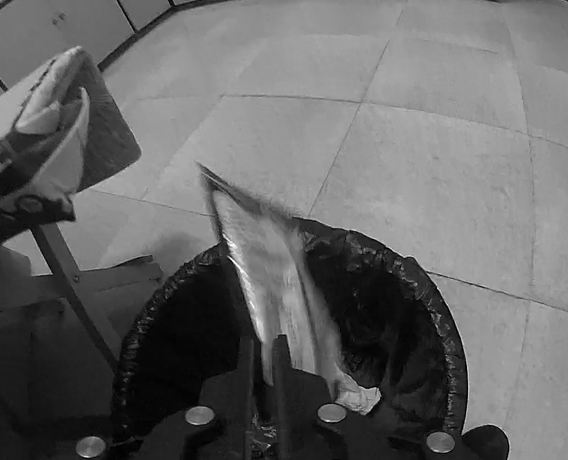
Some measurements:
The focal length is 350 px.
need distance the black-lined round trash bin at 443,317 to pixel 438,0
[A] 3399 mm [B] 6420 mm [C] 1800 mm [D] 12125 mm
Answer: [C]
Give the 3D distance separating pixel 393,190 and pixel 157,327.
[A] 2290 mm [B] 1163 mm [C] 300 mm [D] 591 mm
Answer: [D]
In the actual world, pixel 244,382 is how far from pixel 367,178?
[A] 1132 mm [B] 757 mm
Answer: [B]
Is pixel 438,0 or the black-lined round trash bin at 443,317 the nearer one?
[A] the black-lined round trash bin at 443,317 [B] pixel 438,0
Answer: [A]
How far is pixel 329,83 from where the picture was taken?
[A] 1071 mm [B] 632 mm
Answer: [A]
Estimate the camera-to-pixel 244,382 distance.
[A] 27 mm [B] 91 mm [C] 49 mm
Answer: [B]
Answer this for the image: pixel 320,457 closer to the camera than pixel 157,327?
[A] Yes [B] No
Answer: [A]
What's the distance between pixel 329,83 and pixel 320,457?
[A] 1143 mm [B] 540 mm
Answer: [A]
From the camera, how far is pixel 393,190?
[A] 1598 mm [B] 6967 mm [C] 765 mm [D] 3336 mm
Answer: [C]
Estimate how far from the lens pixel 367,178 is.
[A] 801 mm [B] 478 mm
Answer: [A]
